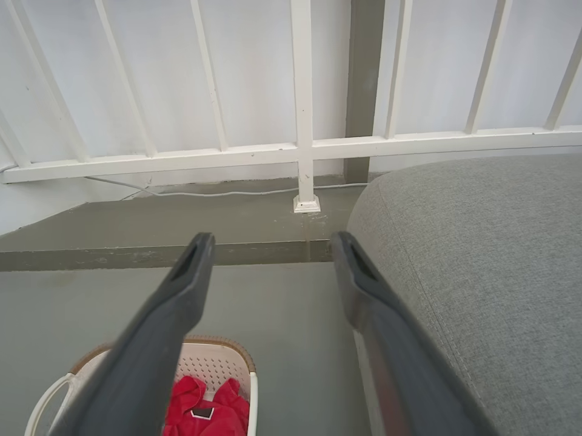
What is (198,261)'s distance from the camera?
87 millimetres

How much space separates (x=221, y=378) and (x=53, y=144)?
2.742 ft

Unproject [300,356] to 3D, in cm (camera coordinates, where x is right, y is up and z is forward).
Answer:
(1.7, -26.0, 56.0)

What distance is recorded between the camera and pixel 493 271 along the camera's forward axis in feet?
0.900

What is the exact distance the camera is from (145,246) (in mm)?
740

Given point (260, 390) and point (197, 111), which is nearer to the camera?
point (260, 390)

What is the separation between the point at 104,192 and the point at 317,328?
839 mm

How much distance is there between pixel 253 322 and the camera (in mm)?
627

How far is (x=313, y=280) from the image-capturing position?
0.719 m

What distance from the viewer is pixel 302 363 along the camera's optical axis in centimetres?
55.0

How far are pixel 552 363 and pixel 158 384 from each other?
0.256 m

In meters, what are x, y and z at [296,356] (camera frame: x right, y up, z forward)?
(0.011, -0.260, 0.561)

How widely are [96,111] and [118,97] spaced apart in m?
0.098

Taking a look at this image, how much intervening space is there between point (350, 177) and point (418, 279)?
716mm

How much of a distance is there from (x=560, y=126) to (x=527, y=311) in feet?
2.471

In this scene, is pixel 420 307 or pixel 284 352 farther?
pixel 284 352

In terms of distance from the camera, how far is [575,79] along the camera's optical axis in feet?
2.253

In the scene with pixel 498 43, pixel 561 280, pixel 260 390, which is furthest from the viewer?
pixel 498 43

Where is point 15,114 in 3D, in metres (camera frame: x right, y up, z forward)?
(-0.745, 0.282, 0.714)

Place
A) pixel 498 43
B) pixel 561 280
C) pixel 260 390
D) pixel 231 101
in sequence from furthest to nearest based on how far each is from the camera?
1. pixel 231 101
2. pixel 498 43
3. pixel 260 390
4. pixel 561 280

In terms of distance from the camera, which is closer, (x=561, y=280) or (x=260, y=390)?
(x=561, y=280)

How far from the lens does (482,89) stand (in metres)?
0.689

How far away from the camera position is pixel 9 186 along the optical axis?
30.31 inches
